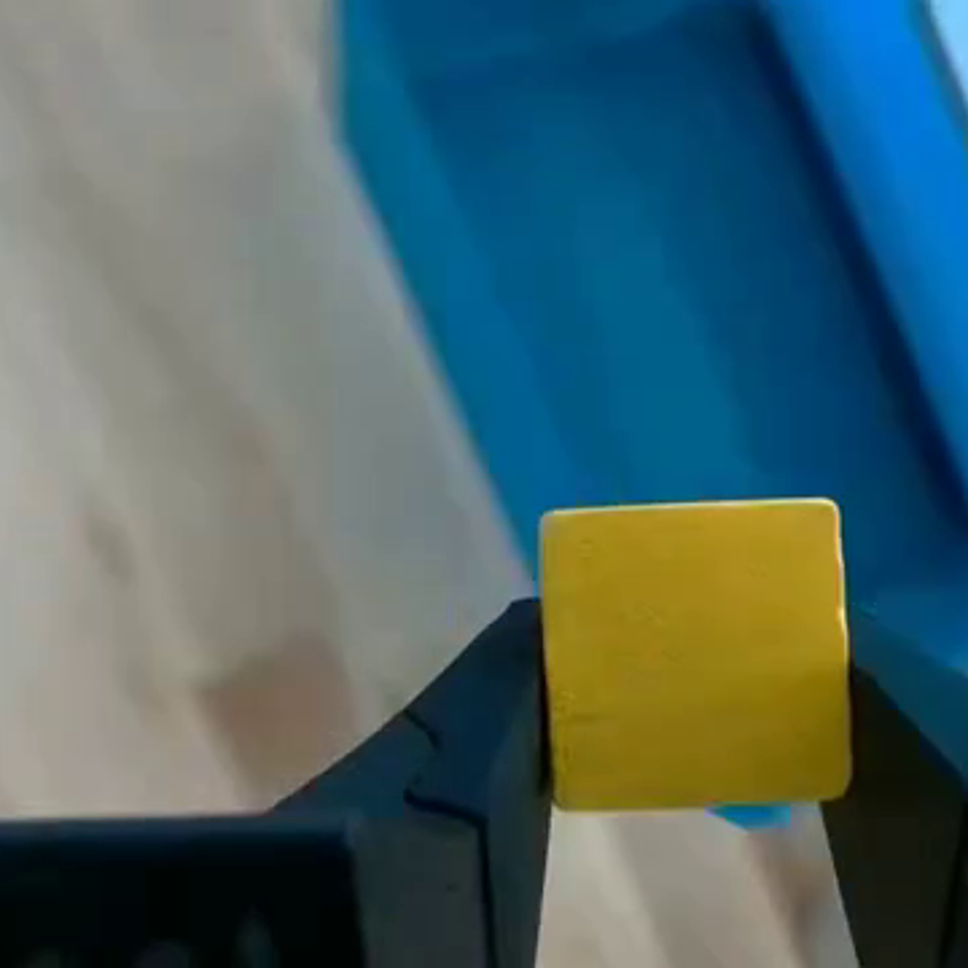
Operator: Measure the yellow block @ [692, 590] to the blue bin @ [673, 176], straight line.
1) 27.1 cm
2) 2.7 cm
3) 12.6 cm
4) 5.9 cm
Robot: 1
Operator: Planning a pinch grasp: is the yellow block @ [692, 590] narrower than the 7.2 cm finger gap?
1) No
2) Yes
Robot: 2
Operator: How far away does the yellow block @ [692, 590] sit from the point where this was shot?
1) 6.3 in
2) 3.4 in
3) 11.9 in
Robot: 2
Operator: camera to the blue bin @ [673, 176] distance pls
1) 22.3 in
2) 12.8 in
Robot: 2
